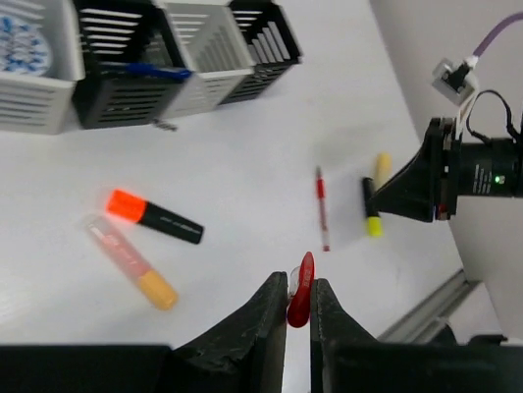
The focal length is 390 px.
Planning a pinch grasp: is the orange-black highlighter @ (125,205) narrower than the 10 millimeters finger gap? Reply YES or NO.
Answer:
NO
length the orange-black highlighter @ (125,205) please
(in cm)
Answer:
10.4 centimeters
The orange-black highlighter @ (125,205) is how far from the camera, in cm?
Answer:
39.6 centimeters
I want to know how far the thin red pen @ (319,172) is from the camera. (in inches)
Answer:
24.2 inches
